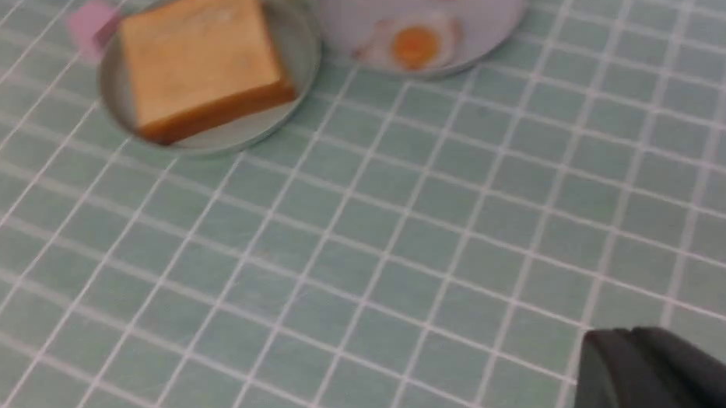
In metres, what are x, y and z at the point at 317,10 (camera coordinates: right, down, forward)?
(-0.040, -0.173, 0.630)

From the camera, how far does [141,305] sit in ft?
1.656

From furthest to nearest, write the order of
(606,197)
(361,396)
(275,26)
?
(275,26) → (606,197) → (361,396)

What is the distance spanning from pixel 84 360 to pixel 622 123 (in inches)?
17.30

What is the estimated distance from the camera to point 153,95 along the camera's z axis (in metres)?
0.560

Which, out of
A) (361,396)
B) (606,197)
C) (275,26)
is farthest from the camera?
(275,26)

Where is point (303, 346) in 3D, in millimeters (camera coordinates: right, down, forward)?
(-40, 98, 481)

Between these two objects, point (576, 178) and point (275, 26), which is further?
point (275, 26)

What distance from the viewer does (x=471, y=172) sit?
0.547m

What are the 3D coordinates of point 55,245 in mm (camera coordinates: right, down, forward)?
(-235, 32, 536)

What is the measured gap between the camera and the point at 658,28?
612 millimetres

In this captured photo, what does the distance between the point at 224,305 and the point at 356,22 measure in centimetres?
28.4

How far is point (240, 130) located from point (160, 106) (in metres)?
0.065

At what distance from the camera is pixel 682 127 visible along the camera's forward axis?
0.557 meters

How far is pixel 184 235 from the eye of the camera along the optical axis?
53.4cm

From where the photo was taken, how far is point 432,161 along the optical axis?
0.556 meters

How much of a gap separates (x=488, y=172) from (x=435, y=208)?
52mm

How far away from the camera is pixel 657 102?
0.571m

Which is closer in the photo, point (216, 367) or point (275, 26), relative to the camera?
point (216, 367)

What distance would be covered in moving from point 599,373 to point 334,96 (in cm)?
51.4

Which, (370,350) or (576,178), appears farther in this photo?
(576,178)

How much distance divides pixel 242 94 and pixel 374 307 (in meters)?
0.198

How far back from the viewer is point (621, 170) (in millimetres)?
539
